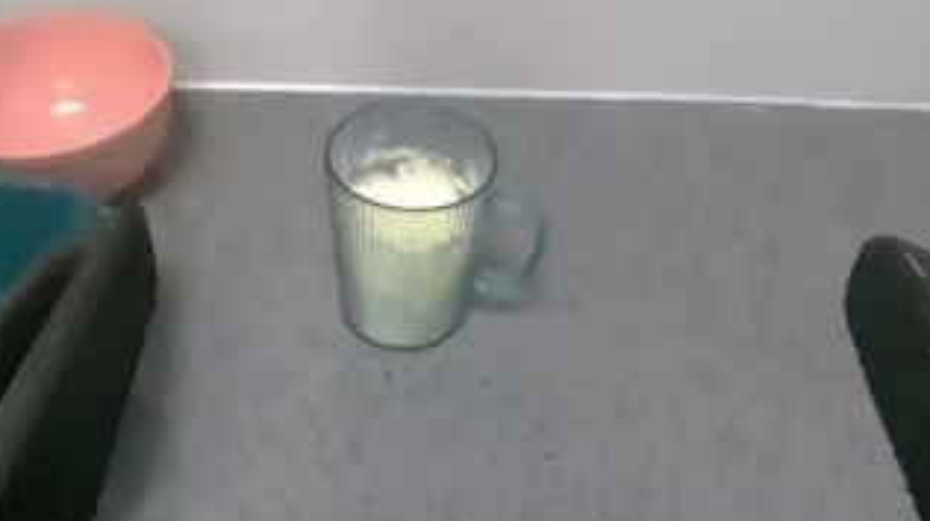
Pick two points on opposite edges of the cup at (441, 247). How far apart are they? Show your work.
Real span ≈ 12.1 cm
Edge pixels: (426, 102), (450, 331)
Apparent span = √((450 − 426)² + (331 − 102)²) = 230 px
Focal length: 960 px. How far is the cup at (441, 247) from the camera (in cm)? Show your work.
Depth = focal length × real span ÷ apparent span = 960 × 12.1 ÷ 230 = 50.5 cm
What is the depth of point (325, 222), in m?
0.592
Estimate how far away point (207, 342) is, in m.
0.522
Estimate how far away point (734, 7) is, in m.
0.654
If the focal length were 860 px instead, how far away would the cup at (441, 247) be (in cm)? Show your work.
Depth = focal length × real span ÷ apparent span = 860 × 12.1 ÷ 230 = 45.2 cm
